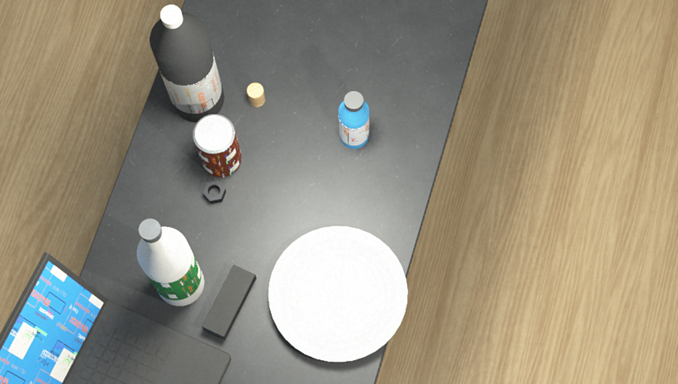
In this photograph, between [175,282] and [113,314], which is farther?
[113,314]

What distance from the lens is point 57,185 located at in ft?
9.078

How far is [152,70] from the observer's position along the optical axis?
285.4 centimetres

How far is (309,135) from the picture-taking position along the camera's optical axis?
2.014 m

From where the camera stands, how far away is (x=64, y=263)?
8.883ft

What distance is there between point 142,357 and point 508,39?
1357mm

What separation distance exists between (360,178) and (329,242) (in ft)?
0.406

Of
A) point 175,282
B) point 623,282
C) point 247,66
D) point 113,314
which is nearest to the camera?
point 175,282

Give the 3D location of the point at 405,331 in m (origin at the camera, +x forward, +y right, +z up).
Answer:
(2.646, 0.146, -0.306)

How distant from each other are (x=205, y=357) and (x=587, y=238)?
1132 millimetres

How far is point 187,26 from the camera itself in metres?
1.774

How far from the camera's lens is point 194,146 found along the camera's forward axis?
6.597 feet

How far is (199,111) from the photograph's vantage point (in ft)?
6.498

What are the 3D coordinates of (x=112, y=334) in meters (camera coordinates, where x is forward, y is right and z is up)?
(1.900, -0.357, -0.225)

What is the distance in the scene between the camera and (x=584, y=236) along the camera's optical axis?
2708 mm

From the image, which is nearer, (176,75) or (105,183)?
(176,75)

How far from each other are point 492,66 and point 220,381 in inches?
49.51

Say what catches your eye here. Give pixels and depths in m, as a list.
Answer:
- cylinder (256, 94): 1.993 m
- nut (211, 186): 1.976 m
